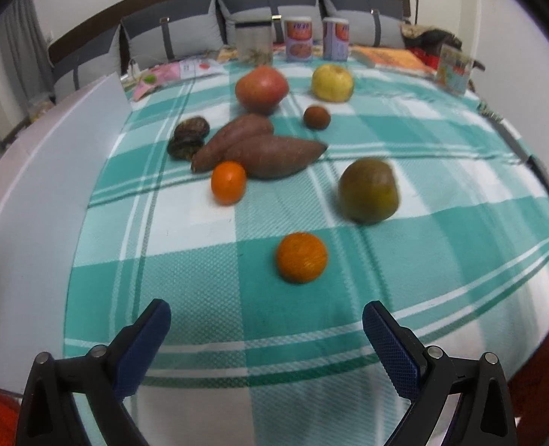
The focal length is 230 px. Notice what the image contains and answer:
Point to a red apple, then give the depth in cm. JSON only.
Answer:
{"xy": [261, 88], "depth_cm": 23.8}

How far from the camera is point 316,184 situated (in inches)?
7.81

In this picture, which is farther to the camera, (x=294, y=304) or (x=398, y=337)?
(x=294, y=304)

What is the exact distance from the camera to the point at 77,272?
0.514 feet

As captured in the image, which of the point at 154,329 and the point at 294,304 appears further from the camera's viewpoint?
the point at 294,304

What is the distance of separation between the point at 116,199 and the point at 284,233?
0.605 feet

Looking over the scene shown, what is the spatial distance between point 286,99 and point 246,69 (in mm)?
216

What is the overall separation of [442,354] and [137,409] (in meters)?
0.170

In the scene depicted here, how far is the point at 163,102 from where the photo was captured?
14.31 inches

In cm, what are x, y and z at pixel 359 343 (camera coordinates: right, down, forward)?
(5.2, 7.1, 11.9)

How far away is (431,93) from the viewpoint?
36.4 cm

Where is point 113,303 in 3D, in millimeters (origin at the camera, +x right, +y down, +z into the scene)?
(-123, 60, 140)

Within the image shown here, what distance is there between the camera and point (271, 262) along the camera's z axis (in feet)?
0.513

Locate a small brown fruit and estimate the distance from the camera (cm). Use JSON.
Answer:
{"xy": [316, 116], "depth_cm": 24.0}

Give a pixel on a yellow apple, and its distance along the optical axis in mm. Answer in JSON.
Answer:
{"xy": [332, 83], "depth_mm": 275}

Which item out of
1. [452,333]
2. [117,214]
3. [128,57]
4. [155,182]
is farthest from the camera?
[128,57]

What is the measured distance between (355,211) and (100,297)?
8.26 inches

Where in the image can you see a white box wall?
(41, 197)

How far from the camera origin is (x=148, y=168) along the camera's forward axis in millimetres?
234

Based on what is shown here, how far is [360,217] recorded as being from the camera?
162mm

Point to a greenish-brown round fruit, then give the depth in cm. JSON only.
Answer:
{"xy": [368, 190], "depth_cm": 14.7}

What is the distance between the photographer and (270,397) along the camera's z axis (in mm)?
104
